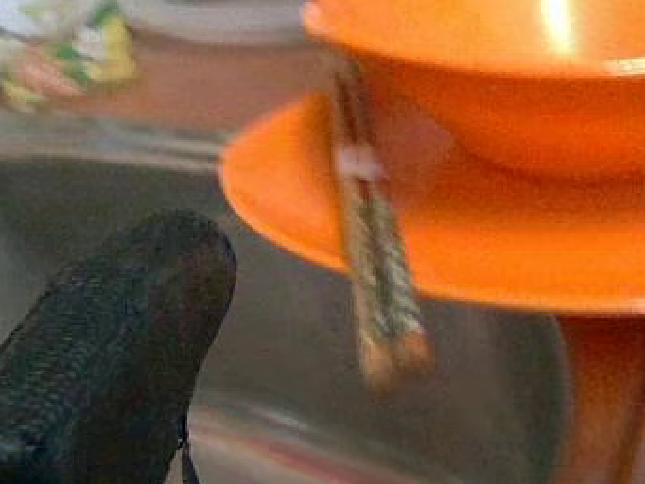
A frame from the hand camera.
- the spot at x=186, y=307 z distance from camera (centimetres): 9.0
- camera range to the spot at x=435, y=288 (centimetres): 18.3
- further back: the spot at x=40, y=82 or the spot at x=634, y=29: spot at x=40, y=82
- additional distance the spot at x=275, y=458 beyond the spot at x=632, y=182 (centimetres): 15.4
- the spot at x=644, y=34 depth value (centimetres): 28.9
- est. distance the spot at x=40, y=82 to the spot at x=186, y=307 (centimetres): 38.0
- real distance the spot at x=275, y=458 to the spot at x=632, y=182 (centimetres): 22.9
